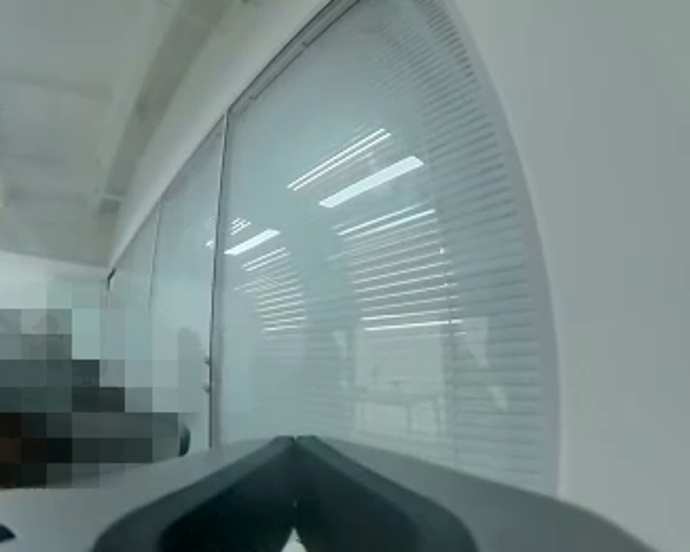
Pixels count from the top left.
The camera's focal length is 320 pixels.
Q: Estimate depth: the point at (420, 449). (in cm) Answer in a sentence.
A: Measured from the camera, the point at (420, 449) is 53.9 centimeters away.
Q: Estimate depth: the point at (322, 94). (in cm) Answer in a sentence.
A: Measured from the camera, the point at (322, 94) is 89.7 centimeters away.
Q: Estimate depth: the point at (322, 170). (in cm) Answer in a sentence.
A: Measured from the camera, the point at (322, 170) is 83.9 centimeters away.
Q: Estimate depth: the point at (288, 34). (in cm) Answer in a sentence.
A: Measured from the camera, the point at (288, 34) is 107.0 centimeters away.
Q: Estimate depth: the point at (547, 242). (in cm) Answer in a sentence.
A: Measured from the camera, the point at (547, 242) is 44.3 centimeters away.
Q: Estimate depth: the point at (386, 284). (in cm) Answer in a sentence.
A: Measured from the camera, the point at (386, 284) is 64.9 centimeters away.
